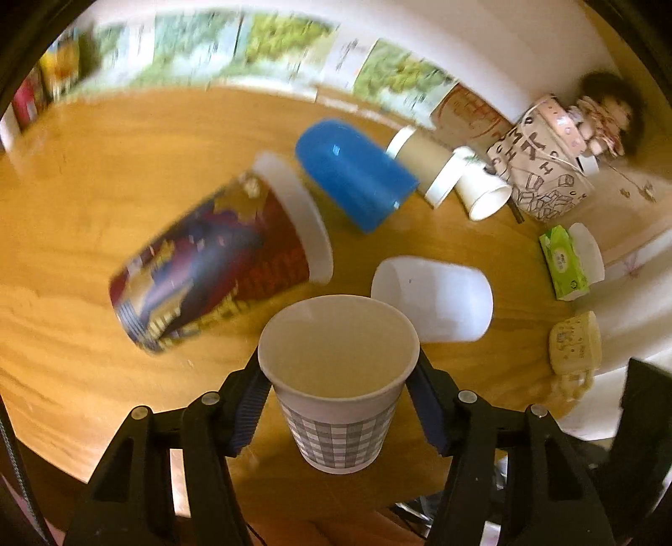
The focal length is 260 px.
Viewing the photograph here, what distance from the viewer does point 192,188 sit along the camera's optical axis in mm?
189

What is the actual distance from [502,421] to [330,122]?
23.5 cm

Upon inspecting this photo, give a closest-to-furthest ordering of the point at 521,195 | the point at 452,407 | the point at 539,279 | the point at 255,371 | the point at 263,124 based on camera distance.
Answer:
the point at 452,407 → the point at 255,371 → the point at 263,124 → the point at 539,279 → the point at 521,195

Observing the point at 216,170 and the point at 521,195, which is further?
the point at 521,195

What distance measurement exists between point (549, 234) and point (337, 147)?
0.45 metres

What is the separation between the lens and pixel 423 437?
18.1 cm

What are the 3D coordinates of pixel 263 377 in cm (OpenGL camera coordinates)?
(-2.8, -3.7, -9.3)

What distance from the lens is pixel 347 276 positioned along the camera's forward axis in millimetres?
210

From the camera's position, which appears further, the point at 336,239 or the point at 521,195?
the point at 521,195

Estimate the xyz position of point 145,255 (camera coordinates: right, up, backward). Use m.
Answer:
(-0.095, 0.013, -0.104)

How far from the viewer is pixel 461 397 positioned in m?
0.07

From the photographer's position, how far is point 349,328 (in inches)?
4.34

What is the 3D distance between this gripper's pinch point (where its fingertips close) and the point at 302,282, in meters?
0.04

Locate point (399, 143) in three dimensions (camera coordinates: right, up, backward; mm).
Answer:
(68, 148, -245)

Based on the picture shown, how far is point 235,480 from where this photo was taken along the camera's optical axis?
0.412 ft

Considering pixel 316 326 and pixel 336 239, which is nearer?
pixel 316 326

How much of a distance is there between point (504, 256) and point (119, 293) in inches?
16.48

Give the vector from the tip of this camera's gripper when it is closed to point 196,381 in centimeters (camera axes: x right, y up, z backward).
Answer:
(-9.1, -3.1, -1.2)

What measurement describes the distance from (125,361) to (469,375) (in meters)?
0.29

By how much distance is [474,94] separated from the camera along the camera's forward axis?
1.072 ft

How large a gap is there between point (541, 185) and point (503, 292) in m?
0.26

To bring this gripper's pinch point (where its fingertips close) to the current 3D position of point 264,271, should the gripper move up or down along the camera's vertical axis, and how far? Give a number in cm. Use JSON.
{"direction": "up", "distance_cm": 3.9}

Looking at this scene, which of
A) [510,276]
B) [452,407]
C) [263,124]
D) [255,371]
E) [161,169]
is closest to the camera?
[452,407]

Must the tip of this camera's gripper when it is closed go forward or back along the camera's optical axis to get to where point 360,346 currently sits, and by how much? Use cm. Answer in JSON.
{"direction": "back", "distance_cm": 2.8}

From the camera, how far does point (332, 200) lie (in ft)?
0.77

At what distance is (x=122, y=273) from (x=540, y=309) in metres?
0.49

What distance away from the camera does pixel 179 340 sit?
0.12m
